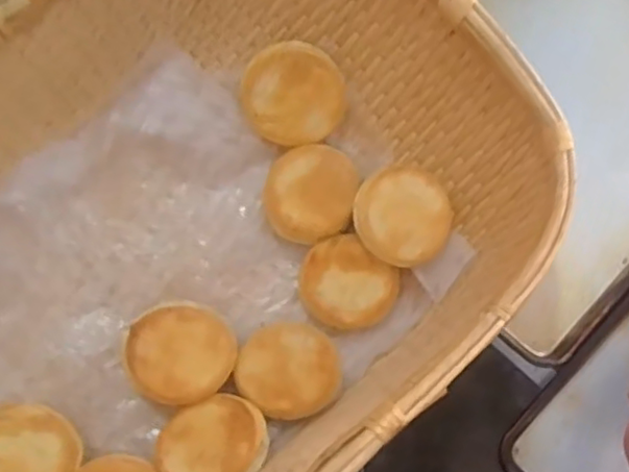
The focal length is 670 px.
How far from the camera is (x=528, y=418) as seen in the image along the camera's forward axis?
0.690 metres

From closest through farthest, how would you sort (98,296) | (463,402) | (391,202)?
(391,202) → (98,296) → (463,402)

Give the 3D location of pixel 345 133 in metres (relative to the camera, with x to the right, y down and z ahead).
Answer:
(0.039, -0.110, 0.762)

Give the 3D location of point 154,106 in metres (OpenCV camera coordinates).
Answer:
(-0.154, -0.127, 0.747)

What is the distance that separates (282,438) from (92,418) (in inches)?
7.43

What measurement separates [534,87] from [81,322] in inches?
19.73

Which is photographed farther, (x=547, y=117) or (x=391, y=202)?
(x=391, y=202)

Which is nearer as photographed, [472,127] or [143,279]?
[472,127]

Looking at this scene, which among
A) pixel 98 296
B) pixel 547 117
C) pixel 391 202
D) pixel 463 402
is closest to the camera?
pixel 547 117

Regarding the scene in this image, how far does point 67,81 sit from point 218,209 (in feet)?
0.590

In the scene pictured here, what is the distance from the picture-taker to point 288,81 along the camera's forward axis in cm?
70.6

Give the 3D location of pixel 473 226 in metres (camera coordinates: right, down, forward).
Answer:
(0.171, -0.010, 0.709)

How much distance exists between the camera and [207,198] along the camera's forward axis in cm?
76.9

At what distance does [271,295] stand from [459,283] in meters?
0.206

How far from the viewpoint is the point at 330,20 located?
730 mm

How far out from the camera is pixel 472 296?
667 millimetres

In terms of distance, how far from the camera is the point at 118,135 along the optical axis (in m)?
0.742

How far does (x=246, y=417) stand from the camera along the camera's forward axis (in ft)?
2.133

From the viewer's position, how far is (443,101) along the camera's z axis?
27.57 inches

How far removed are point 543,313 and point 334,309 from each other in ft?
0.836

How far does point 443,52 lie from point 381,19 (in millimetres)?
74

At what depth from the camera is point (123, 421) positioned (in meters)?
0.707
